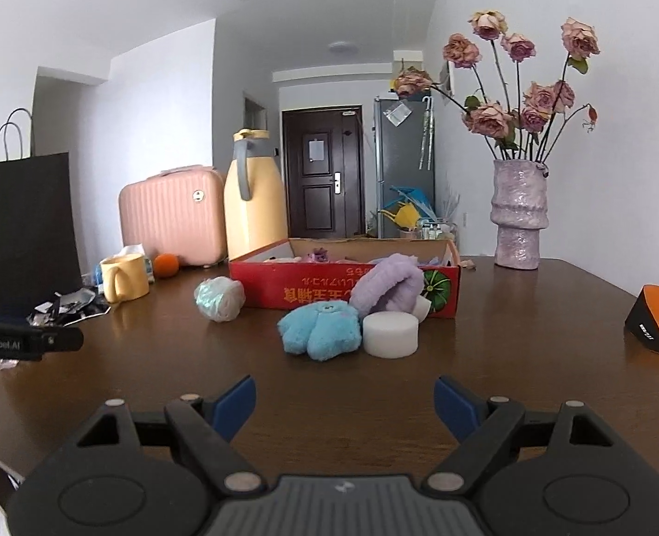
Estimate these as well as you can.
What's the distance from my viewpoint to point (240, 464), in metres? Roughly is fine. 0.06 metres
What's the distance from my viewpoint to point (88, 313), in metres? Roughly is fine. 0.50 metres
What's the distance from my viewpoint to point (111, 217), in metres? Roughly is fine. 3.07 metres
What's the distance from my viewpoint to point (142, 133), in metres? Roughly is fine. 2.82 metres
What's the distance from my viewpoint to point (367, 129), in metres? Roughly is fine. 4.58 metres
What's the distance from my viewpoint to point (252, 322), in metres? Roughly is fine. 0.44 metres
